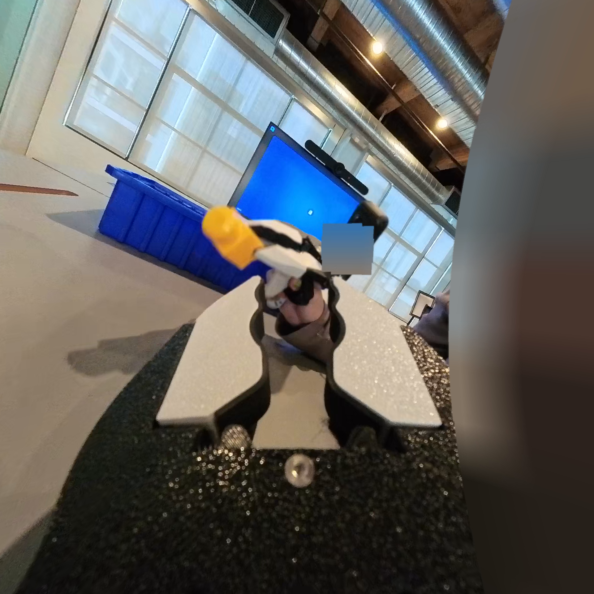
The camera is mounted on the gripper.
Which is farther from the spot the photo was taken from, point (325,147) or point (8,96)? Point (325,147).
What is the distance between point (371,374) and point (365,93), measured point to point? 4.66 m.
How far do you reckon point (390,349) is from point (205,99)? 4.56 m.
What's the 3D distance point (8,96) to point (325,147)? 3.81 m.
